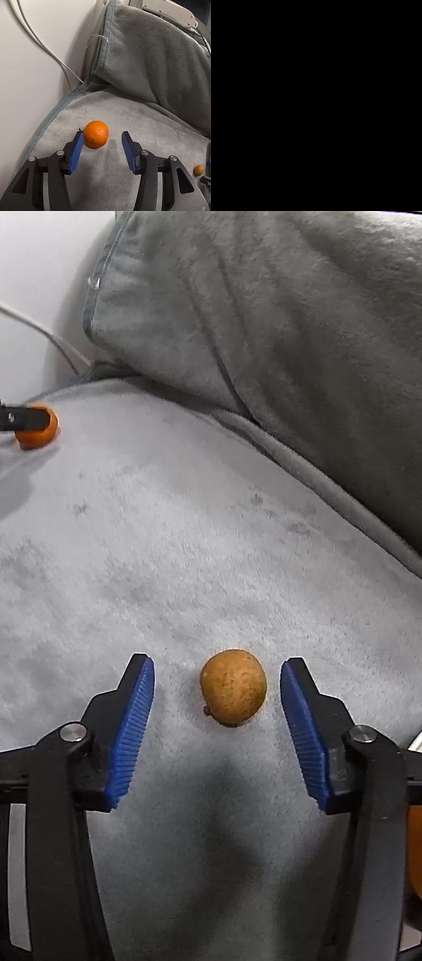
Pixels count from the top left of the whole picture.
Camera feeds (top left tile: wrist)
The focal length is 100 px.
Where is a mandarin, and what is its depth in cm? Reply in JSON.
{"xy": [96, 134], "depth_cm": 12.0}
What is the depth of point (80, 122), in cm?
15.5
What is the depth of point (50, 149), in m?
0.114
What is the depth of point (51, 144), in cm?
11.9
